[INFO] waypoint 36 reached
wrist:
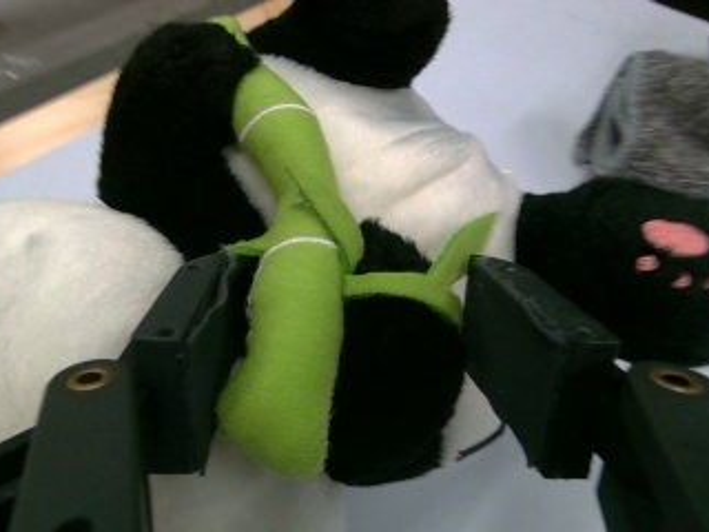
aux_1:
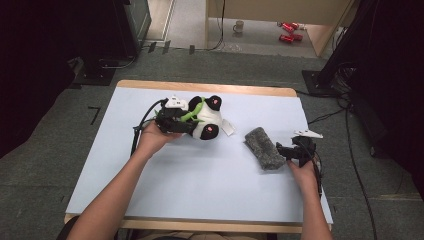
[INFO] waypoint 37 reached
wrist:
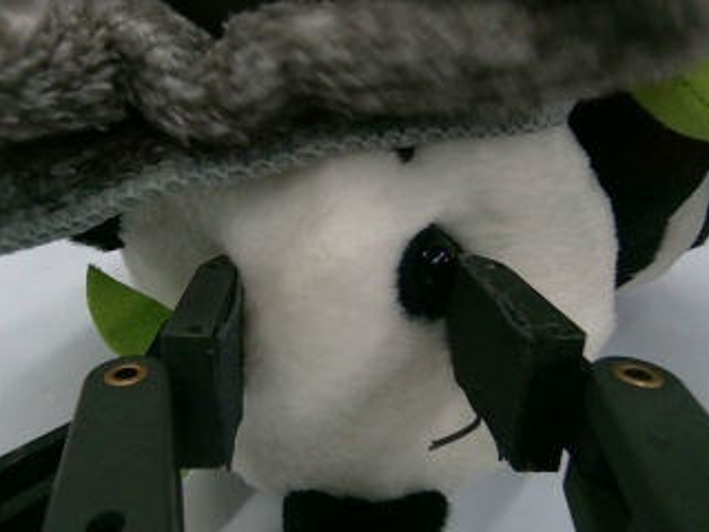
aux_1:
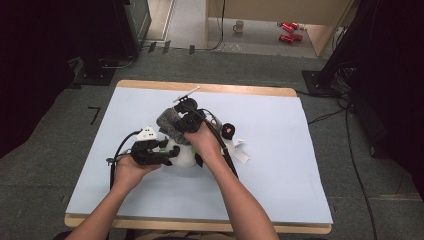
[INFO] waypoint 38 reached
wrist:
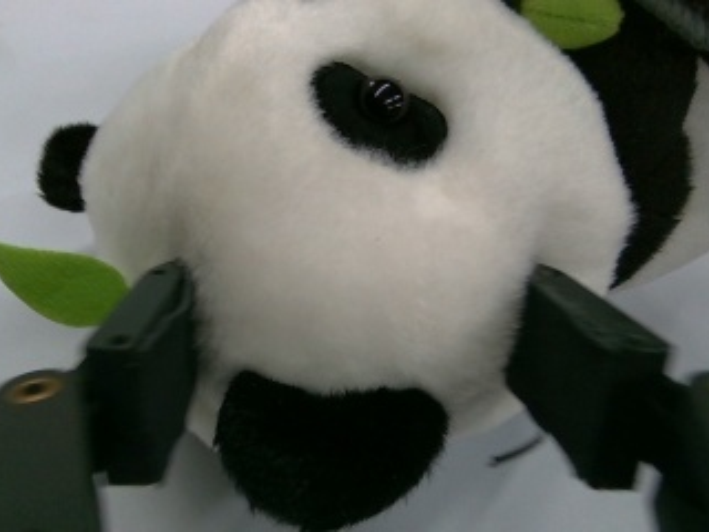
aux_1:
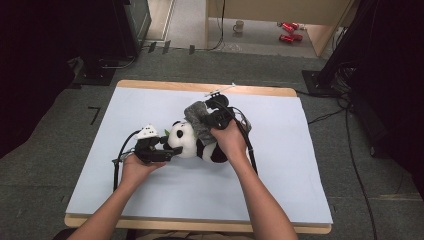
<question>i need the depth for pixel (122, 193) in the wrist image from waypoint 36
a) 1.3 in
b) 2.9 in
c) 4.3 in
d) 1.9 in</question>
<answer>c)</answer>
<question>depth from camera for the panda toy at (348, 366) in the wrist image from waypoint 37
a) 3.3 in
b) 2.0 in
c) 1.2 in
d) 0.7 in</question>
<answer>a)</answer>
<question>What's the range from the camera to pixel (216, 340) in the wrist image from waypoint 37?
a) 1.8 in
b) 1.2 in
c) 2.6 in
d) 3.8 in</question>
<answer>c)</answer>
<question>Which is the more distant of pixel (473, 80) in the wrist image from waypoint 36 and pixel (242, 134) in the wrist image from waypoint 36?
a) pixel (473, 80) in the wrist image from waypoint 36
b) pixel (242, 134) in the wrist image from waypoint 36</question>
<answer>a)</answer>
